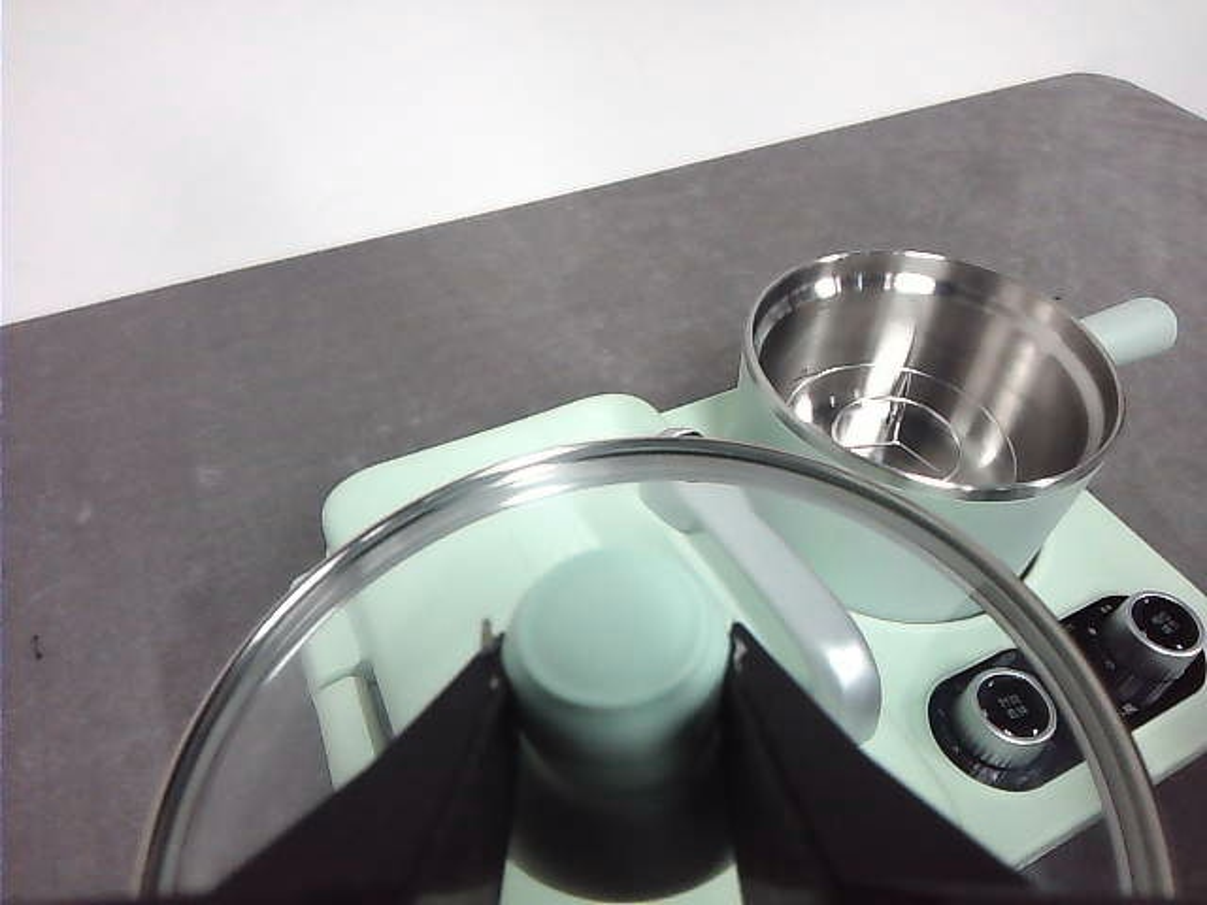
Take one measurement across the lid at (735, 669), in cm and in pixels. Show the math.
Physical size ≈ 14.9 cm
Edge pixels: (227, 669), (1091, 669)
Size in pixels = 1091 - 227 = 864 px
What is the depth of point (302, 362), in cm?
56.5
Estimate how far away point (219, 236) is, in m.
0.61
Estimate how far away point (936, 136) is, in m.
0.81
